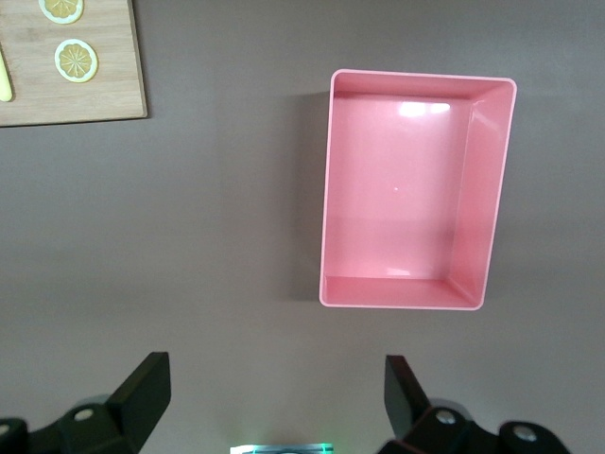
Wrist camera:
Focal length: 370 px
The estimated depth of the spot at pixel 534,409 from the camera is 68.9 centimetres.
The estimated depth of the spot at pixel 577,234 from the camera is 61.7 centimetres.
The estimated depth of the pink bin at 481,189 from the camera is 54.3 centimetres.
